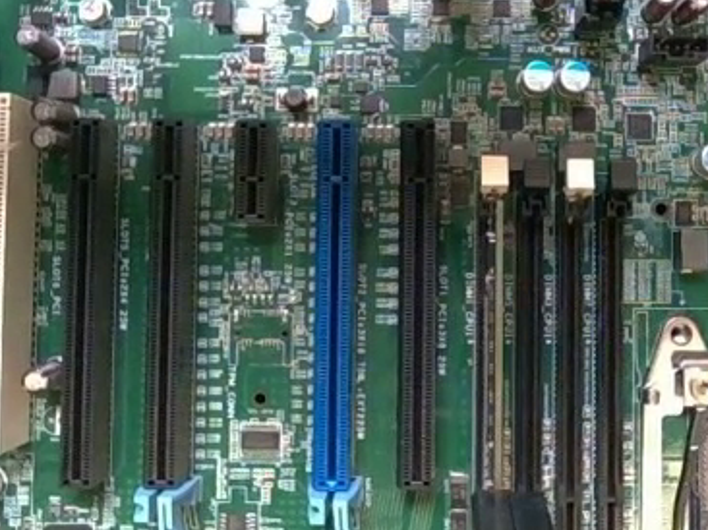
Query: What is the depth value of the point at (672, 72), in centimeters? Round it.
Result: Around 19 cm
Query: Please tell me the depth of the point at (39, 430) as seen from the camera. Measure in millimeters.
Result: Around 205 mm
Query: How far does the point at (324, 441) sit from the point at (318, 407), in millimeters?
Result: Around 8 mm
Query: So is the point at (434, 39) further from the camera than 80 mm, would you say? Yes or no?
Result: Yes
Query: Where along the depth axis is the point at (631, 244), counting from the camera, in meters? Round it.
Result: Around 0.19 m
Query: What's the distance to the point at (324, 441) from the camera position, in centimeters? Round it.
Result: Around 19 cm
